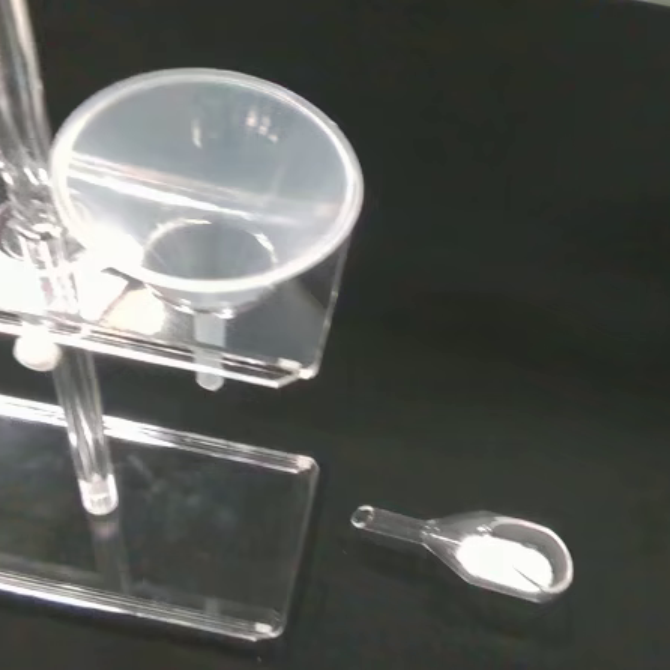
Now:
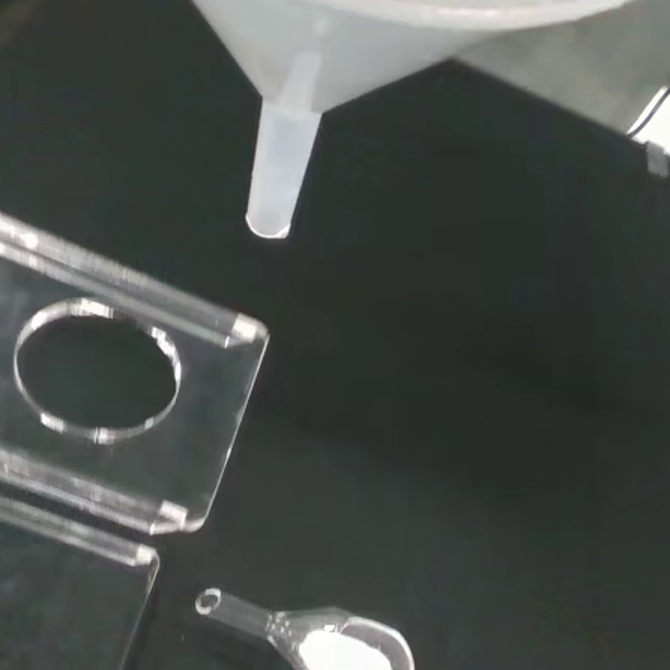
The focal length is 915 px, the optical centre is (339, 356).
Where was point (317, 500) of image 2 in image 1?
[458, 421]
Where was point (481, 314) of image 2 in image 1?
[609, 225]
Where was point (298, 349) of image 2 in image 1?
[423, 285]
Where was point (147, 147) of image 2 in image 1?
hidden
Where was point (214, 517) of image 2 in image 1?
[360, 446]
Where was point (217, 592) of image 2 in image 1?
[369, 508]
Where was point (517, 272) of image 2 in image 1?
[644, 178]
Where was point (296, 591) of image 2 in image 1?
[446, 504]
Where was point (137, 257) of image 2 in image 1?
hidden
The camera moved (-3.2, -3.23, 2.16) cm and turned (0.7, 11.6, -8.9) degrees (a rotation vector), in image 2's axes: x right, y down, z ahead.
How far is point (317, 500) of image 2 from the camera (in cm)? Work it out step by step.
Match in image 1: (458, 421)
Lens distortion: small
Without the rotation = (458, 421) rotated by (-0.7, -11.6, 8.9) degrees = (260, 435)
Shift in y = 435 - 500 = -65 px
Pixels from centre = 435 - 356 = 79 px
Depth = (focal length * move down - pixels from centre * move ahead) / shift = (915 * (-3.23) - 79 * 2.16) / (-65) = (-2955.45 - 170.64) / (-65) = -3126.09 / (-65) = 48.1 cm
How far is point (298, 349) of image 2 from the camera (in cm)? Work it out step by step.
Match in image 1: (423, 285)
Lens distortion: small
Without the rotation = (423, 285) rotated by (-0.7, -11.6, 8.9) degrees = (247, 296)
Shift in y = 296 - 349 = -53 px
Pixels from centre = 296 - 356 = -60 px
Depth = (focal length * move down - pixels from centre * move ahead) / shift = (915 * (-3.23) - (-60) * 2.16) / (-53) = (-2955.45 - (-129.6)) / (-53) = -2825.85 / (-53) = 53.3 cm
